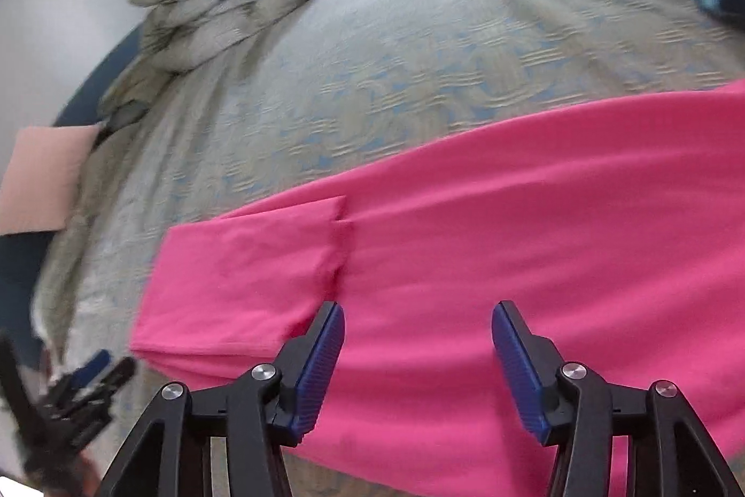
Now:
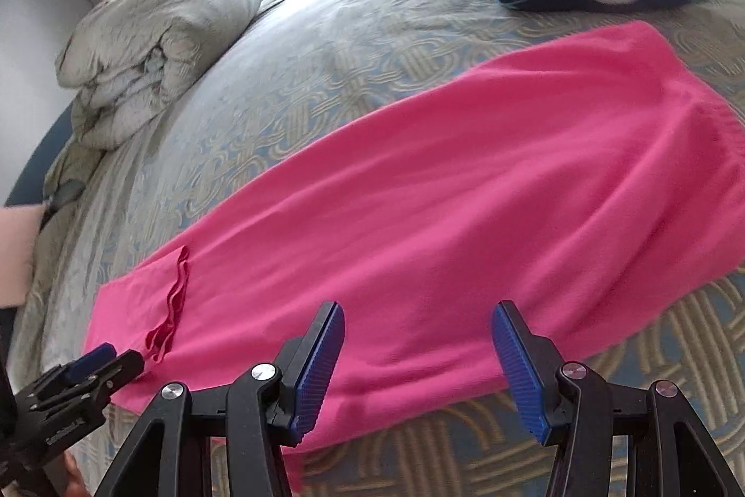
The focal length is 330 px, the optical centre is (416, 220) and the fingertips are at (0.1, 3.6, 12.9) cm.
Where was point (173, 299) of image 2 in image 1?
[326, 271]
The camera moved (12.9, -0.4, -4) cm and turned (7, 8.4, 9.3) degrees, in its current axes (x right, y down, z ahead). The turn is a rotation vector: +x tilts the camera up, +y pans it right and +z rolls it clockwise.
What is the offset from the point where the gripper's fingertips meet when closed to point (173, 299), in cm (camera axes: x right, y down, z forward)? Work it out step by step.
In image 1: (326, 271)
Lens distortion: too large to triangulate
Depth by eye: about 21.0 cm
Right of the camera: about -19.8 cm
Down from the camera: about 6.4 cm
Offset = (right, down, depth) - fingertips = (-19.8, 6.4, 21.0) - (0.1, 3.6, 12.9) = (-19.9, 2.8, 8.1) cm
Between the fingers? no
